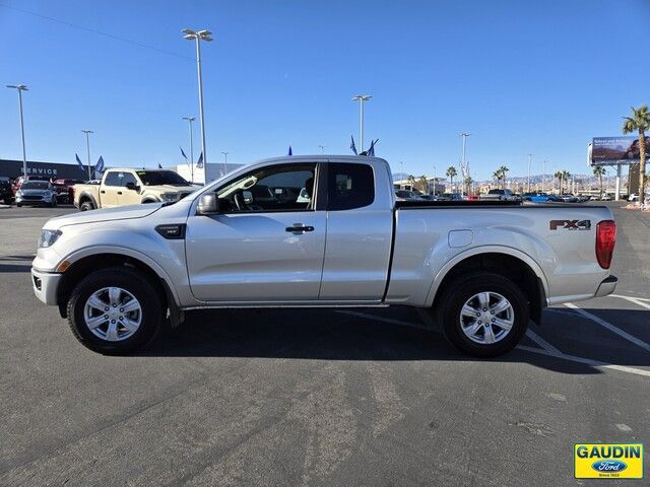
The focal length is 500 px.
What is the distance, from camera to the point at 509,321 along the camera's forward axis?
4664 millimetres

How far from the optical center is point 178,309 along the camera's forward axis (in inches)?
190

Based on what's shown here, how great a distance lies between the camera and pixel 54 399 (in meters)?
3.83

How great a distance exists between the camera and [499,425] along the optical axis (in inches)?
138

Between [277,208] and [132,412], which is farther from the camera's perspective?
[277,208]

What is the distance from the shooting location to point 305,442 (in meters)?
3.24

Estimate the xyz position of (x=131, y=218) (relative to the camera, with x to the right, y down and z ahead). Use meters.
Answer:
(-1.81, -0.23, 4.68)

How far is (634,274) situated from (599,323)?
443 cm

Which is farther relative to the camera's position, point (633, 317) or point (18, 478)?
point (633, 317)

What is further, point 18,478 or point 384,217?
point 384,217

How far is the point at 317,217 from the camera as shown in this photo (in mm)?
4641

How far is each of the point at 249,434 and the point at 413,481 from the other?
3.69 feet

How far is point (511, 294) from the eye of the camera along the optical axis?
4.62m

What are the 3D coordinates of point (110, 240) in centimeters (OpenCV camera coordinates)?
(-197, -2, 459)

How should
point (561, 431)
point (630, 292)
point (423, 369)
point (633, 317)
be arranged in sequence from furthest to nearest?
point (630, 292)
point (633, 317)
point (423, 369)
point (561, 431)

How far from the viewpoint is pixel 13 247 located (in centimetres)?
1208

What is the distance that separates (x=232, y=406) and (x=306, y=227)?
1.69 meters

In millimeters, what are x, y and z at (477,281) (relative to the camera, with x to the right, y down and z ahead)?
(1416, 353, 4629)

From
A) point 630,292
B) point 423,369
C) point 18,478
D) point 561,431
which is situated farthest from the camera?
point 630,292

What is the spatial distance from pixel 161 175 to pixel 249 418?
14.5 m

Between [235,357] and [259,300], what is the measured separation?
0.60 meters

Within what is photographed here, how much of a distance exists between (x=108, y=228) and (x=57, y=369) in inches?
52.0

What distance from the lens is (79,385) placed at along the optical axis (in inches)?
161
